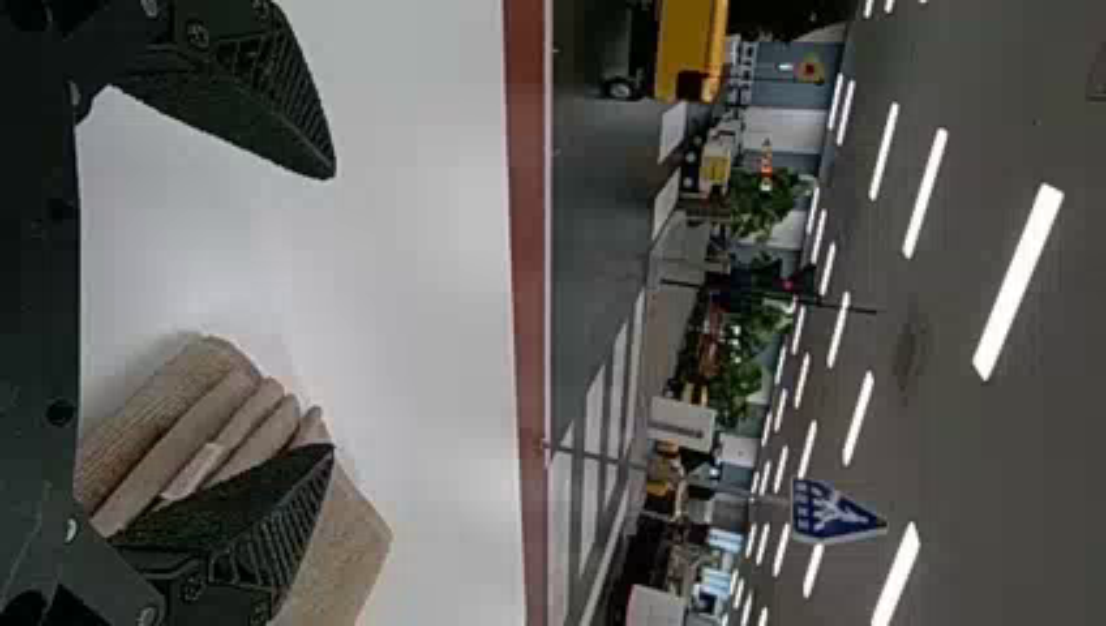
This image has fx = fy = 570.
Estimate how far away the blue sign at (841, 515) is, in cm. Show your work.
True size: about 52.0 cm
Edges: (793, 509), (886, 521)
Size in pixels = sqrt((886 - 793)^2 + (521 - 509)^2) = 94 px
Depth = focal length * true size / size in pixels = 570 * 52.0 / 94 = 315.3 cm
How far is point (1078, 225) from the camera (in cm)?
297.7
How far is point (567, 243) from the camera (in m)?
3.726
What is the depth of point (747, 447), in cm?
1254.8
